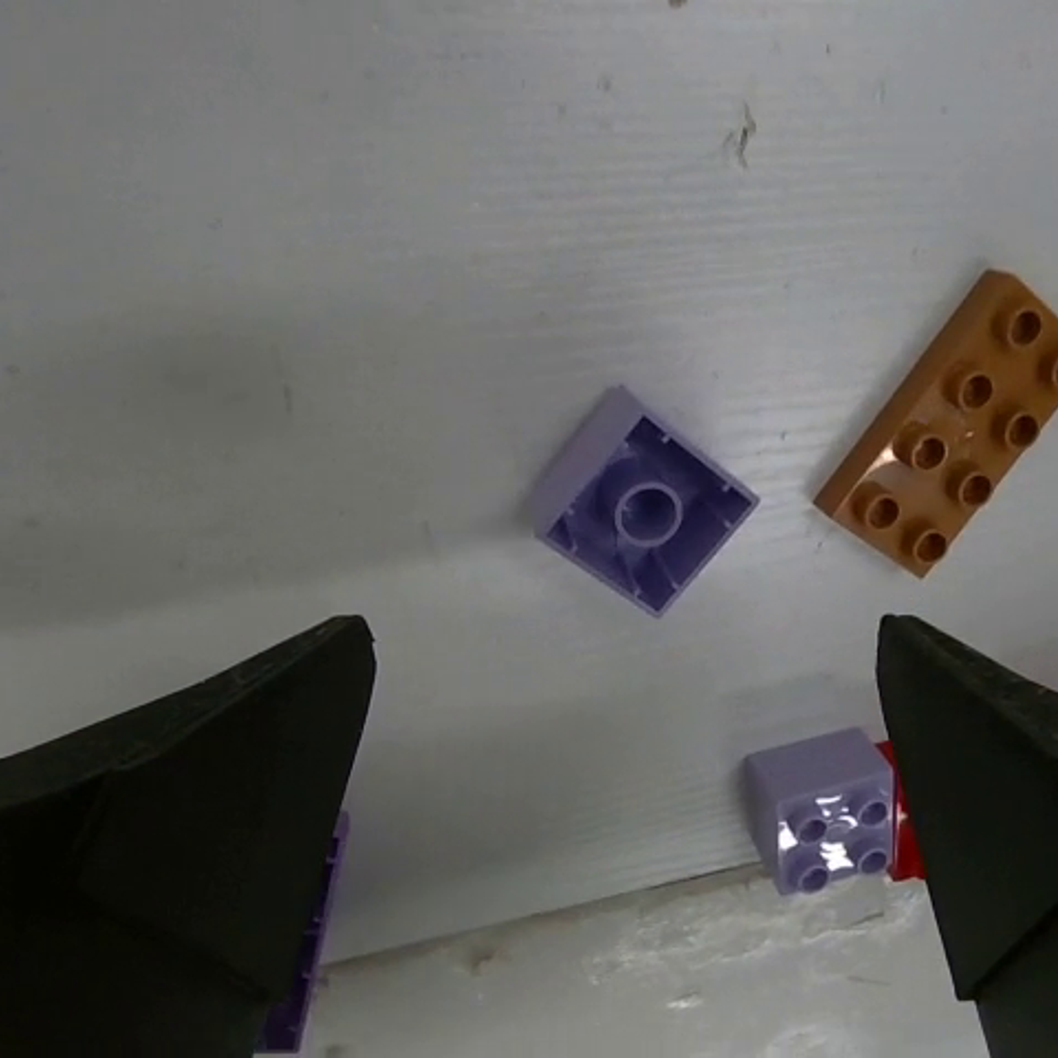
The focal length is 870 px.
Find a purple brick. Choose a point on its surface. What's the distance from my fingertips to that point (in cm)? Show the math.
Where the fingertips would meet: pixel (618, 635), depth ≈ 14.9 cm
Purple brick: pixel (633, 505), depth ≈ 16.6 cm
Ahead = object depth - fingertip depth = 16.6 - 14.9 = 1.7 cm
Right of the fingertips ≈ 0.2 cm
Down from the fingertips ≈ -2.3 cm
Total distance = sqrt(ahead^2 + right^2 + down^2) = sqrt(1.7^2 + 0.2^2 + (-2.3)^2) = 2.9 cm
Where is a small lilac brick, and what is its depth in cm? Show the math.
Pixel: (818, 794)
Edges: (805, 742), (841, 876)
Apparent span = sqrt((841 - 805)^2 + (876 - 742)^2) = 139 px
True span ≈ 3.4 cm
Depth = focal length * true span / apparent span = 870 * 3.4 / 139 = 21.3 cm
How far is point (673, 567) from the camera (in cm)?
17.2
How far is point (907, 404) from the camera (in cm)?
18.6
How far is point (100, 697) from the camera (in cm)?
17.4
